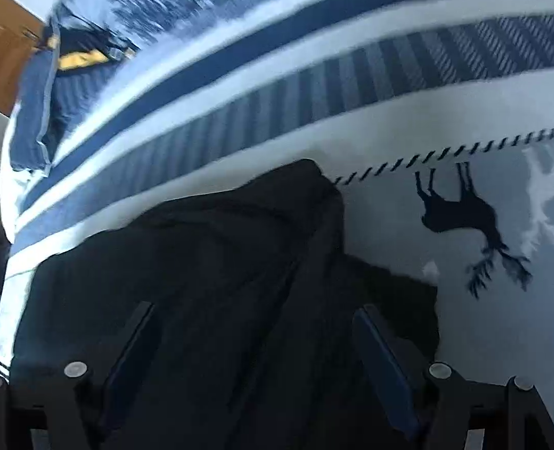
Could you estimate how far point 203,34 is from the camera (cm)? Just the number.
54.0

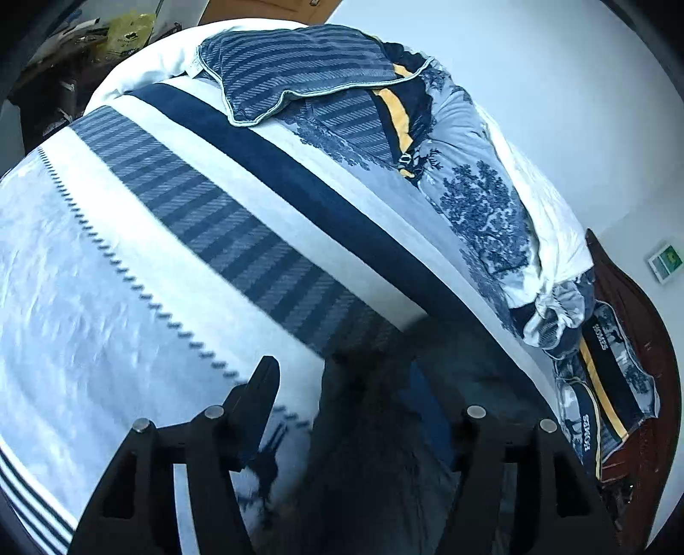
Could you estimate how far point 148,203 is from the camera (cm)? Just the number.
25.9

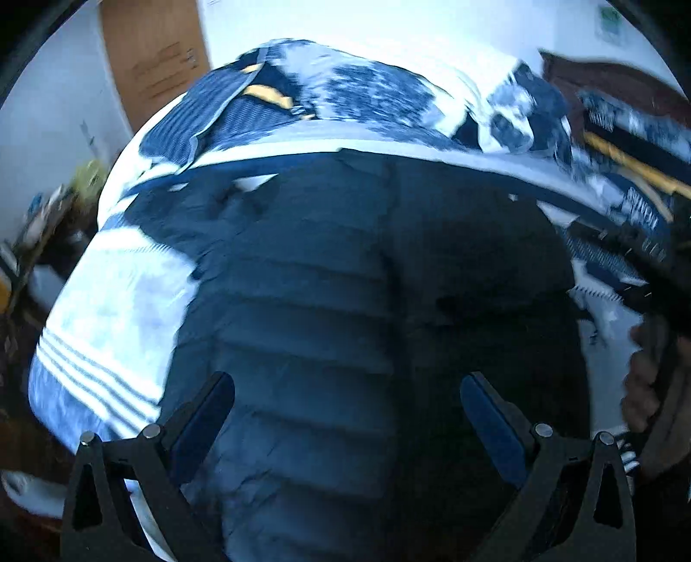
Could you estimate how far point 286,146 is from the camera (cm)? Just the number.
57.6

